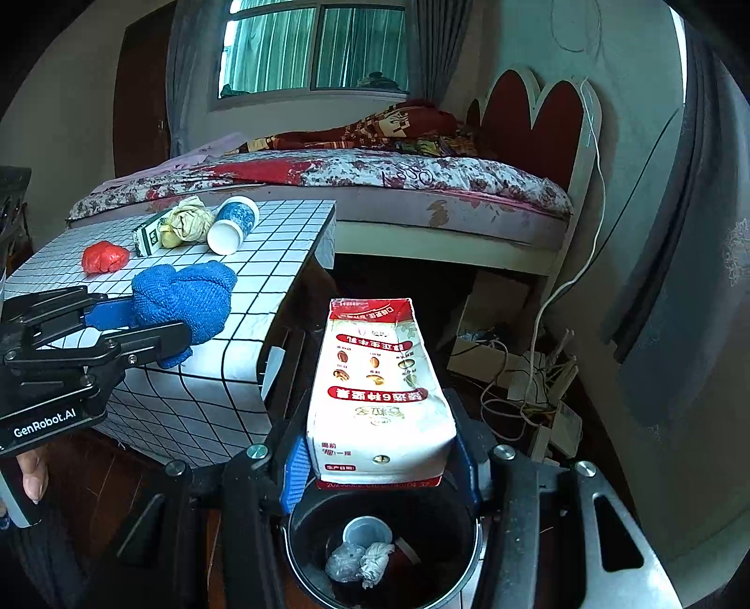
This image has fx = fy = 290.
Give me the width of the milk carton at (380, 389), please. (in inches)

Just about 1.9 inches.

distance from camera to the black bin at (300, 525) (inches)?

It's about 12.2 inches away.

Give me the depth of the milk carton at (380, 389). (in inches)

Close to 4.1 inches.

